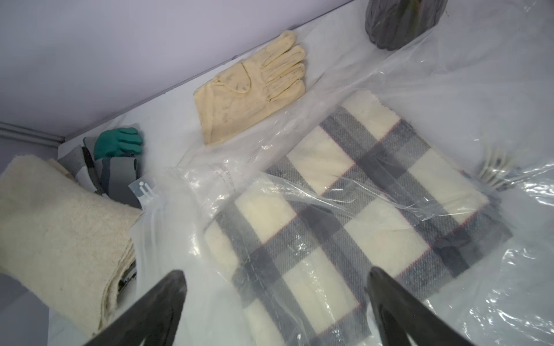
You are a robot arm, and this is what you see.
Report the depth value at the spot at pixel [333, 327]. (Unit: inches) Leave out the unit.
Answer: 11.4
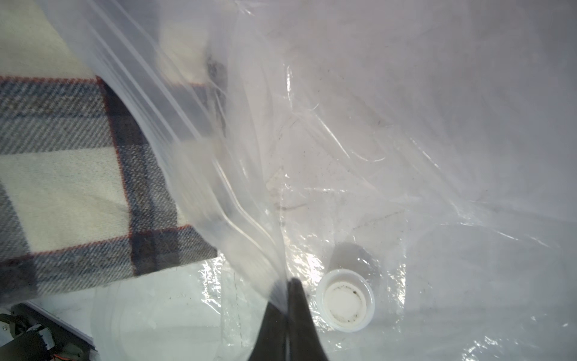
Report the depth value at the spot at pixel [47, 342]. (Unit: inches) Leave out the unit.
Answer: 14.0
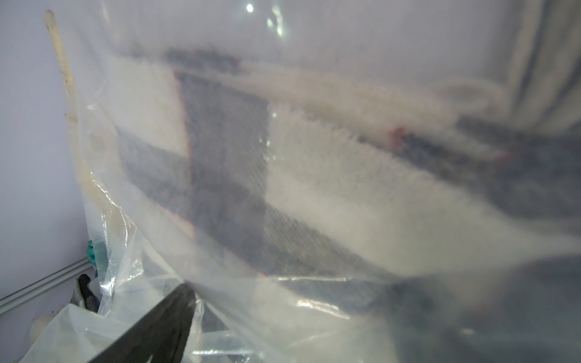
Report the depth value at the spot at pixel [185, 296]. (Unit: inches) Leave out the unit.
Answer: 3.5
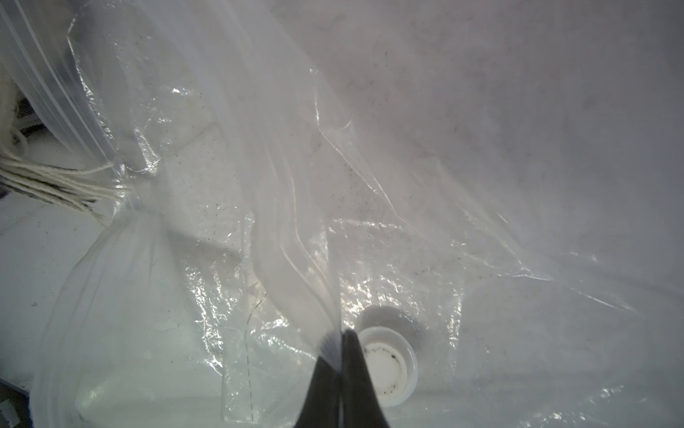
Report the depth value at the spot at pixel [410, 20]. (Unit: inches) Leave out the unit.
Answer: 6.5
